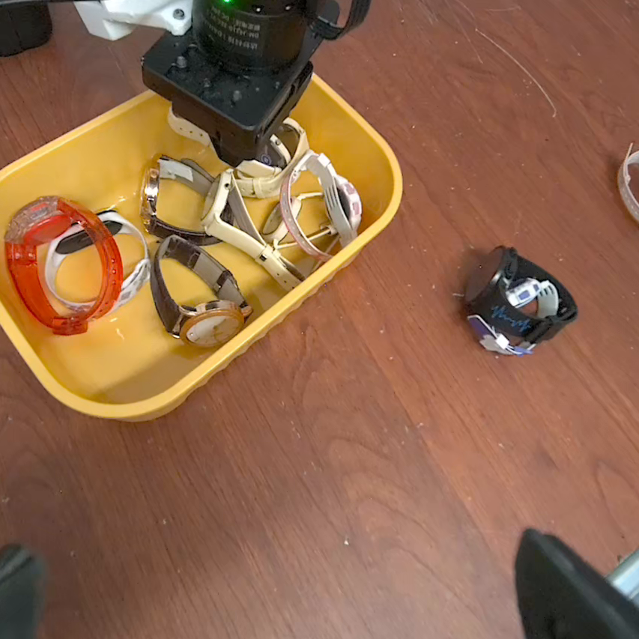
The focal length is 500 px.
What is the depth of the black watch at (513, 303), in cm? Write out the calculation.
True size ≈ 6.5 cm
Edges: (478, 339), (546, 271)
Apparent size = √((546 - 478)² + (339 - 271)²) = 96 px
Distance from the camera = focal length · true size / apparent size = 500 · 6.5 / 96 = 33.9 cm
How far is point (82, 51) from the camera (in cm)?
41.9
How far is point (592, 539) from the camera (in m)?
0.299
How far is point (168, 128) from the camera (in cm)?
34.9
